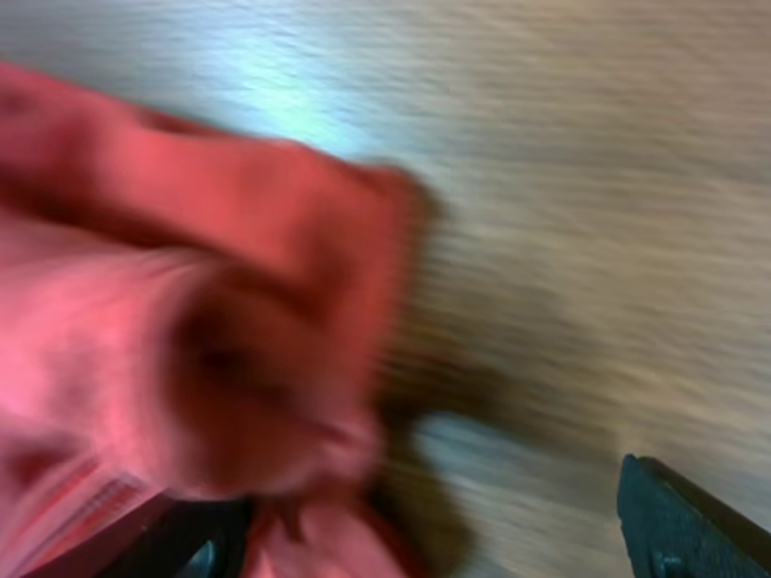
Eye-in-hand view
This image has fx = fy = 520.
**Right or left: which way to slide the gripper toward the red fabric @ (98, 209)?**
Looks like left.

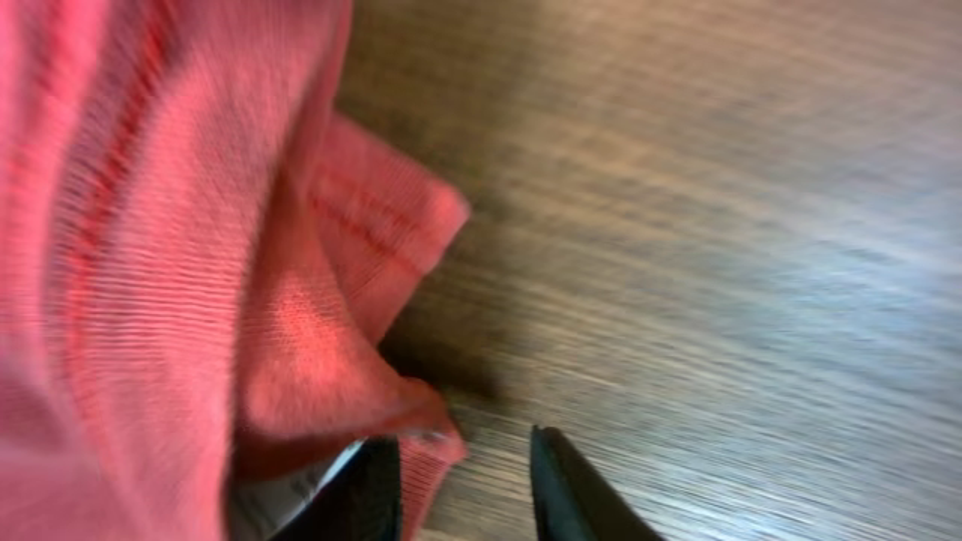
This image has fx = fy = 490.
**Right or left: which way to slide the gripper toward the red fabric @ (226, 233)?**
Looks like left.

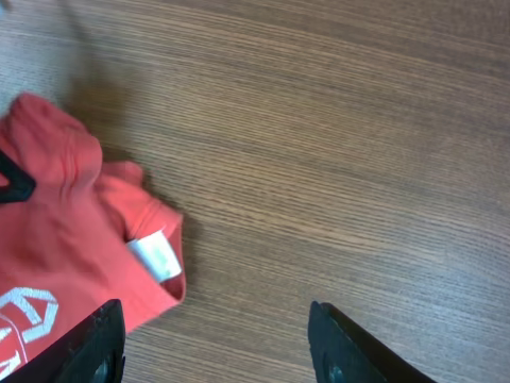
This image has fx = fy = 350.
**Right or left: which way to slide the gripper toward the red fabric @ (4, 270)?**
Looks like left.

